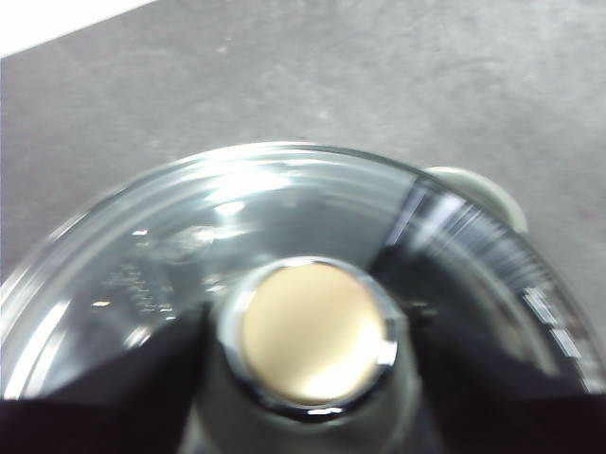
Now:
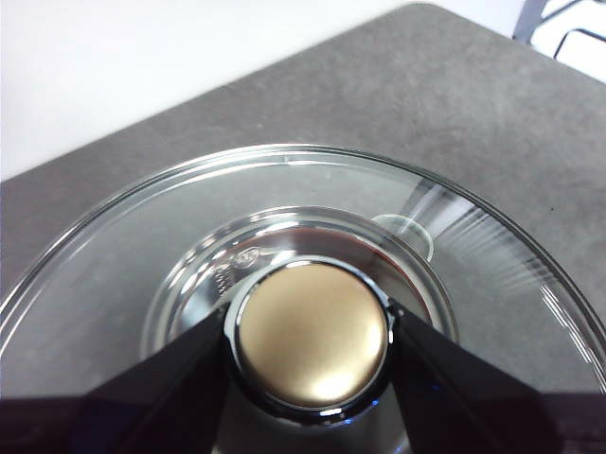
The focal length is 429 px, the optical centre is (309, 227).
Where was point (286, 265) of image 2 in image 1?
moved
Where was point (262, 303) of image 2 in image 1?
moved
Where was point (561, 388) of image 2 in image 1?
out of view
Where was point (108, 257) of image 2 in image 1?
out of view
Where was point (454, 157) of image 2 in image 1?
[493, 98]
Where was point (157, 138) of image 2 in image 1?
[72, 64]
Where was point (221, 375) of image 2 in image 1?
on the gripper
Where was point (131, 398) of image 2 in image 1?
on the gripper
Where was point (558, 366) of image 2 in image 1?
out of view
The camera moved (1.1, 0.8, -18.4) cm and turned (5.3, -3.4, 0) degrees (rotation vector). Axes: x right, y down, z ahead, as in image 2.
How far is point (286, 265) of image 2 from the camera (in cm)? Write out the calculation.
In image 1: it moved, so can't triangulate
Depth ≈ 11.3 cm
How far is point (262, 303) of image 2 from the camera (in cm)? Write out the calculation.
In image 1: it moved, so can't triangulate
Depth ≈ 10.6 cm
